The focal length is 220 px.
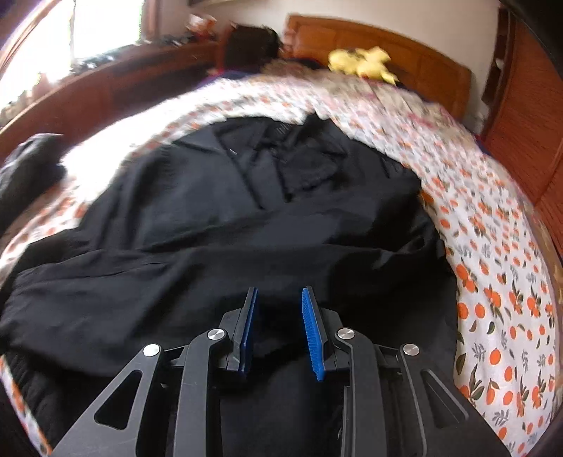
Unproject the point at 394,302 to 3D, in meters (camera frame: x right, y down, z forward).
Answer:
(0.104, 0.059, 0.175)

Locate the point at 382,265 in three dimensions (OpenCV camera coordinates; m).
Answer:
(0.084, 0.022, 0.167)

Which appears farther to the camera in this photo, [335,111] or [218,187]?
[335,111]

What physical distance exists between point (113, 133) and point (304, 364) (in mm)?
697

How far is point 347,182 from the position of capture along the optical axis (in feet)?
0.973

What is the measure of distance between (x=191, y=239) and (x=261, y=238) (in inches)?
2.72

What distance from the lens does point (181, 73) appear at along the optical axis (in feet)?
3.465

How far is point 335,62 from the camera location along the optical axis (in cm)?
107.2

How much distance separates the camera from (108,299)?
0.443ft

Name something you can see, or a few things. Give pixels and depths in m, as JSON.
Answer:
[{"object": "coat", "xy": [246, 218], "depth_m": 0.211}]

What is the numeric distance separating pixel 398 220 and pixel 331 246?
124mm

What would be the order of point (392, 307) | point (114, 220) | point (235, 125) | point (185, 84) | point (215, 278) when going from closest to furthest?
point (215, 278) → point (392, 307) → point (114, 220) → point (235, 125) → point (185, 84)

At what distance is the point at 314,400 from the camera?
9.8cm

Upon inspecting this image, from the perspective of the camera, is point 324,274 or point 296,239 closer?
point 324,274

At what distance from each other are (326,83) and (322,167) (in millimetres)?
1067

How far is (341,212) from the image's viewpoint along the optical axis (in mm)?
215

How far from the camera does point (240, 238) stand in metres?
0.196

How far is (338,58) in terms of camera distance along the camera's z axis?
41.55 inches
